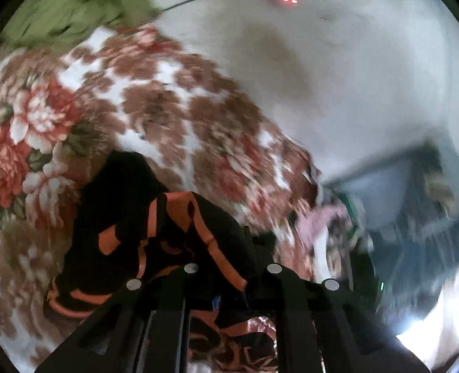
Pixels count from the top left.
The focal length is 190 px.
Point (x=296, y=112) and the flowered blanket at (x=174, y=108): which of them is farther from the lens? Point (x=296, y=112).
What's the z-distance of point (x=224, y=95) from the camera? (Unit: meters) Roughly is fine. 0.61 meters.
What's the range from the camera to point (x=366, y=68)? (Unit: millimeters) 499 millimeters.
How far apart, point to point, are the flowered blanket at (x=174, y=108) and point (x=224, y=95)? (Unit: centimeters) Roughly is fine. 22 centimeters.
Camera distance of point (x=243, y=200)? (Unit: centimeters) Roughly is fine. 60 centimeters.
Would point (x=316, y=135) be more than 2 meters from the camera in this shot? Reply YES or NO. NO.
